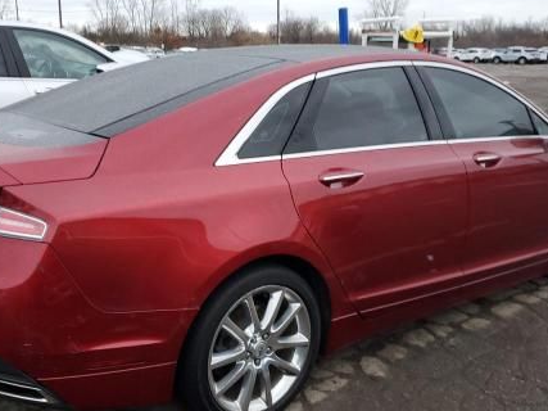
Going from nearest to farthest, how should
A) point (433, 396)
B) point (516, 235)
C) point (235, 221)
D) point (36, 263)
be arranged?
point (36, 263), point (235, 221), point (433, 396), point (516, 235)

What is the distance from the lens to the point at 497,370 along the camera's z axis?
3.33 m

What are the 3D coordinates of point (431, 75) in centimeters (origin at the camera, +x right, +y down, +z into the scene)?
(82, -67, 350)

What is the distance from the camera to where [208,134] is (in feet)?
8.51

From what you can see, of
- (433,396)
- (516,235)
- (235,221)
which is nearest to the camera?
(235,221)

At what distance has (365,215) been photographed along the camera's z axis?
2964mm

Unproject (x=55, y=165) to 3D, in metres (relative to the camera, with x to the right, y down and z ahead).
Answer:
(-0.75, -0.14, 2.26)

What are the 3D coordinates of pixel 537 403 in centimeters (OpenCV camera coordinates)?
(120, 91, 301)

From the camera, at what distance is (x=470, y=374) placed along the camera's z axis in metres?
3.28

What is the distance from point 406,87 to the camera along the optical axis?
3.38 m

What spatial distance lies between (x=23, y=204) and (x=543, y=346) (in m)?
2.83

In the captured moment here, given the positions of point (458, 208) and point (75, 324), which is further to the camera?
point (458, 208)

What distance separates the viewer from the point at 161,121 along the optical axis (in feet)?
8.40

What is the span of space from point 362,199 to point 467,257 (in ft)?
3.00

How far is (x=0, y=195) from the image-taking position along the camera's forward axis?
2.17m

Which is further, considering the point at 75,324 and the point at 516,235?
the point at 516,235

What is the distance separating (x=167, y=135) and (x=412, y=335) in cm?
195

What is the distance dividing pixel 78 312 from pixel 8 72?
4.30 meters

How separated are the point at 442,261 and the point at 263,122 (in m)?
1.27

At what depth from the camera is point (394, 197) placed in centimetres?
308

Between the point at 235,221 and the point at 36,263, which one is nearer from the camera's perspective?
the point at 36,263

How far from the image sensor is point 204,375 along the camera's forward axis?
99.5 inches

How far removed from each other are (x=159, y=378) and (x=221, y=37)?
58526 millimetres
